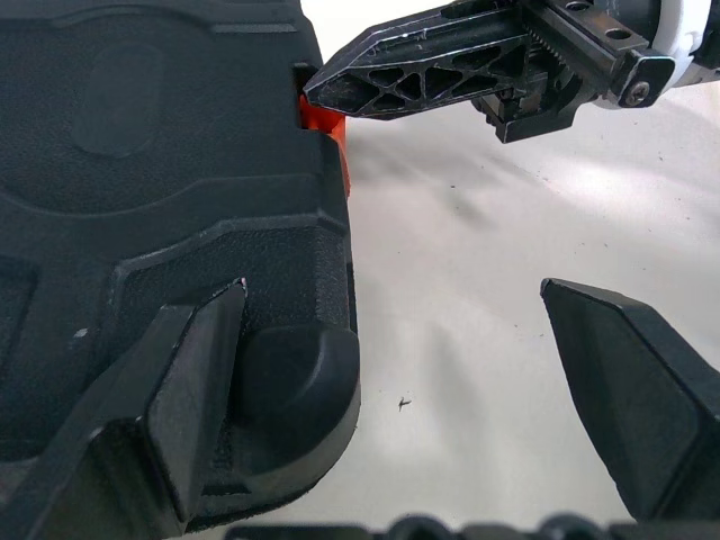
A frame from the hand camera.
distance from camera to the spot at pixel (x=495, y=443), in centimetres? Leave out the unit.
14.6
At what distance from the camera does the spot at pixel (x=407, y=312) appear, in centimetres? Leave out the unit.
17.0
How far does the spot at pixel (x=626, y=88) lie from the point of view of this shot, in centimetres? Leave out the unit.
11.2
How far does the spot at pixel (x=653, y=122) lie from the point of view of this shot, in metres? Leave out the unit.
0.262
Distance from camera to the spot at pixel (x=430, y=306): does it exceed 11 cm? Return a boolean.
True
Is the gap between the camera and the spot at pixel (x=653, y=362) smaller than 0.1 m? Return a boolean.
True
